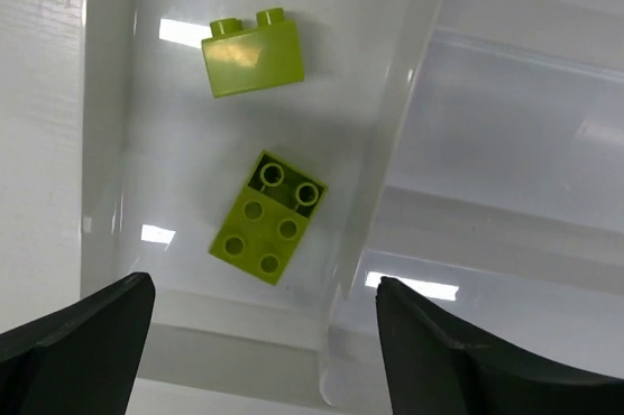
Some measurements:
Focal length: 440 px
<question>Check whether the width of the flat lime brick at <268, 217> is under 59 millimetres.</question>
<answer>yes</answer>
<question>What's the physical length of the flat lime brick at <268, 217>, in millimeters? Reply in plain English.</question>
<answer>The physical length of the flat lime brick at <268, 217> comes to roughly 48 millimetres.</answer>
<question>So which is further, the flat lime brick at <268, 217> or the tipped lime brick at <253, 56>? Reply in plain English.</question>
<answer>Between the flat lime brick at <268, 217> and the tipped lime brick at <253, 56>, the greater distance from the camera belongs to the flat lime brick.</answer>
